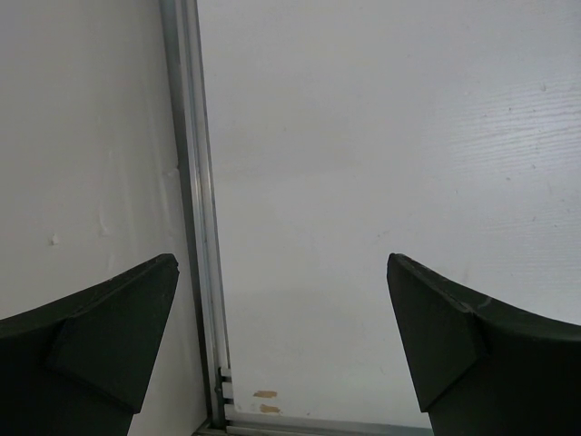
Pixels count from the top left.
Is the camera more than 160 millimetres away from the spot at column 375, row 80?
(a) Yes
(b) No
(a)

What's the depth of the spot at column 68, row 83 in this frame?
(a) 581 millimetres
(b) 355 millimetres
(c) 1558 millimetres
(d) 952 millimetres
(b)

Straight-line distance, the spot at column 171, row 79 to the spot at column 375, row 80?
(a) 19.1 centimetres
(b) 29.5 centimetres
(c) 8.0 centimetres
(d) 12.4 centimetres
(b)

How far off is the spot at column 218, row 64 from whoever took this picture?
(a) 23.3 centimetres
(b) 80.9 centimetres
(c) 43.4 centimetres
(c)

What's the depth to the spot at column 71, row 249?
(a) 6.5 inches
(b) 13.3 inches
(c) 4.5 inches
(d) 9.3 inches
(b)

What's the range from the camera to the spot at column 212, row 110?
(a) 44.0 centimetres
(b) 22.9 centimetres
(a)

